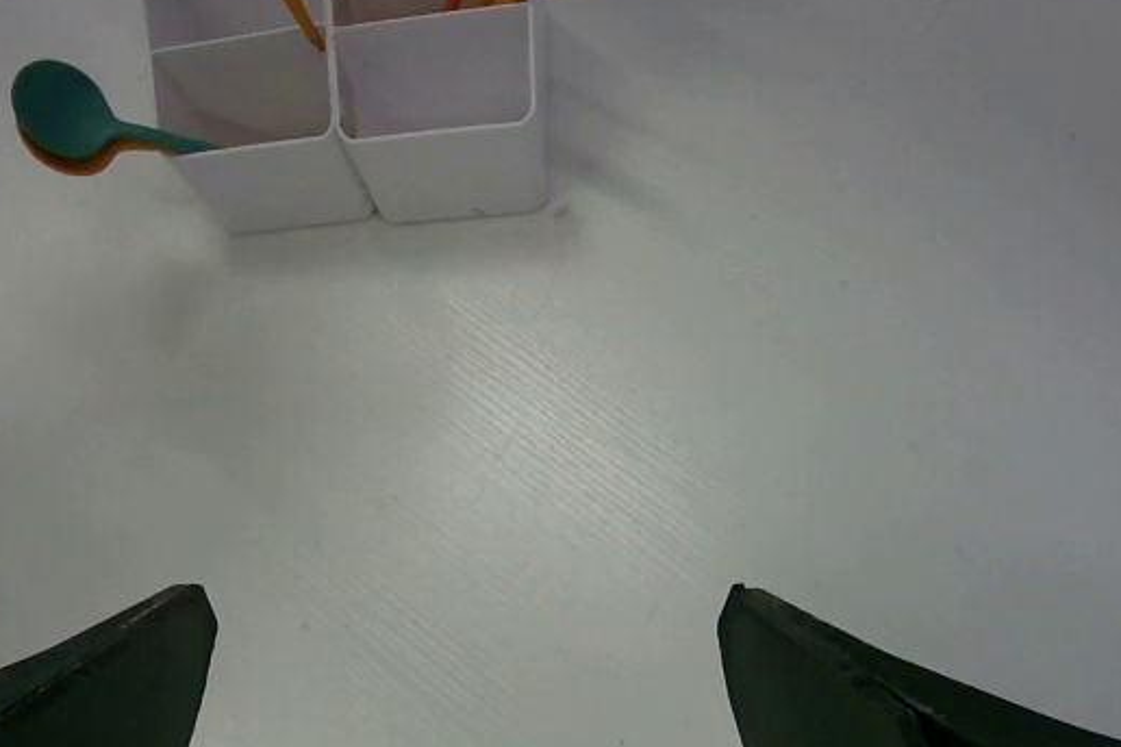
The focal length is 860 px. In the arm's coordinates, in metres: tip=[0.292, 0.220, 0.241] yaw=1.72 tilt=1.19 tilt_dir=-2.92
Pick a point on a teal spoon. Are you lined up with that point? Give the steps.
Teal spoon: at (64, 114)
Where the gripper would land, going straight down: (571, 707)
Error right in the image ≈ -0.209 m
Error up in the image ≈ 0.258 m
Image right, in the arm's axes = (cos(yaw), sin(yaw)) = (cos(1.72), sin(1.72)) = (-0.149, 0.989)
Image up, in the arm's axes = (-sin(yaw), cos(yaw)) = (-0.989, -0.149)
Move = error right × image right + error up × image up = -0.209 × (-0.149, 0.989) + 0.258 × (-0.989, -0.149) = (-0.224, -0.245) m
Goal = tip + move = (0.292, 0.220) + (-0.224, -0.245) = (0.068, -0.025) m
Length of the move = √((-0.224)² + (-0.245)²) = 0.332 m
Lined up (within 0.02 m)? 0.332 ≥ 0.02, so no
